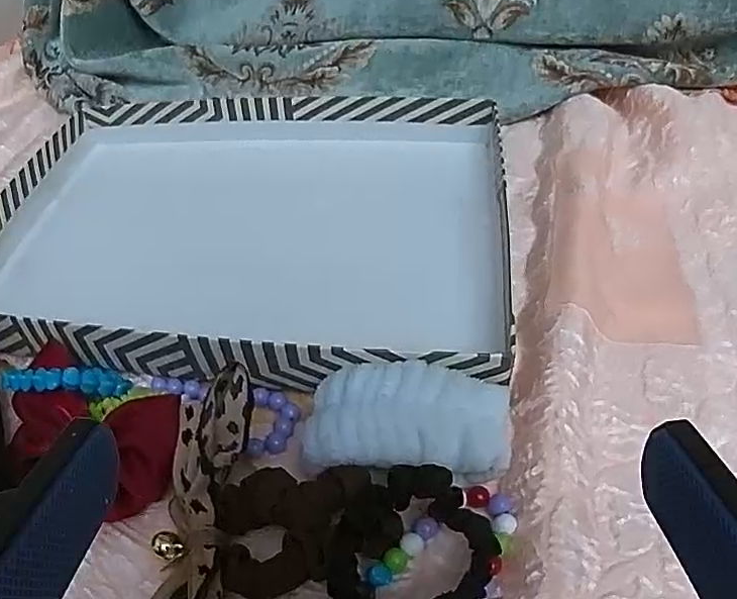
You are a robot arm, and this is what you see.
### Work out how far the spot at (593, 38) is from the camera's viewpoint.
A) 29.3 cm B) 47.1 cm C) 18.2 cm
B

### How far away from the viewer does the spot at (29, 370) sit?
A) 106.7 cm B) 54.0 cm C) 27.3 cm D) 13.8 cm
C

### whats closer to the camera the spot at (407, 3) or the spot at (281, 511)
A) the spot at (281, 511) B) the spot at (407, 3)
A

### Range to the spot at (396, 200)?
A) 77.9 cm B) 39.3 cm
B

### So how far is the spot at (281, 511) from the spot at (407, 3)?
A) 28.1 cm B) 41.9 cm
B

